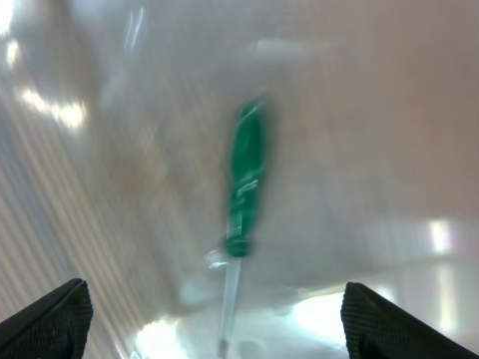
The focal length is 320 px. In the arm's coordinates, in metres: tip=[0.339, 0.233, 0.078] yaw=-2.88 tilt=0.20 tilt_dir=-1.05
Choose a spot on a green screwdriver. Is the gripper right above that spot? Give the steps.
Green screwdriver: pixel (248, 149)
Spot straight below the gripper: (224, 205)
Offset right in the picture ~ 0.012 m
Offset up in the picture ~ 0.031 m
Picture right, in the arm's axes = (cos(yaw), sin(yaw)) = (cos(-2.88), sin(-2.88)) = (-0.966, -0.259)
Picture up, in the arm's axes = (-sin(yaw), cos(yaw)) = (0.259, -0.966)
Move = offset right * picture right + offset up * picture up = 0.012 * (-0.966, -0.259) + 0.031 * (0.259, -0.966) = (-0.004, -0.033) m
Target = tip + move = (0.339, 0.233) + (-0.004, -0.033) = (0.335, 0.200) m
Length of the move = sqrt((-0.004)**2 + (-0.033)**2) = 0.033 m
Lined up (within 0.02 m)? 0.033 >= 0.02, so no
